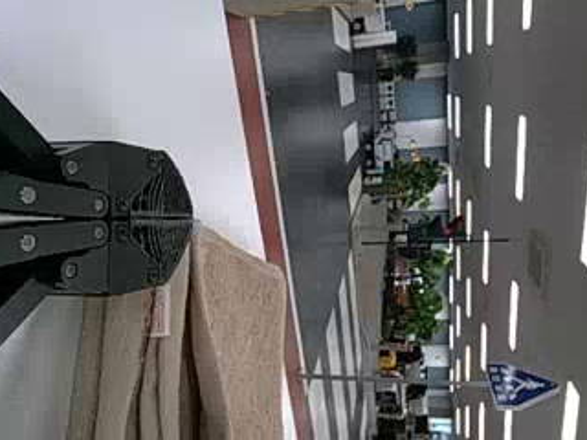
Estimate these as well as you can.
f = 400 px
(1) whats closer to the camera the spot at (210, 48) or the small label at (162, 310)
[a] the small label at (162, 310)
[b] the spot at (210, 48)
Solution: a
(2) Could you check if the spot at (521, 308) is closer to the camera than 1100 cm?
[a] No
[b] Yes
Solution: b
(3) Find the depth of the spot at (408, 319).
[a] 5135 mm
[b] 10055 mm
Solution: b
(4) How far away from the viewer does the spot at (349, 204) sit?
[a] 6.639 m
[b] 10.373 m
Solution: a
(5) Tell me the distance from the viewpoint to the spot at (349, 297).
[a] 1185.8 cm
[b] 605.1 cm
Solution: b
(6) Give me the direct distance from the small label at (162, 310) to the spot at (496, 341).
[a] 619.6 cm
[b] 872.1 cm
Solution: b
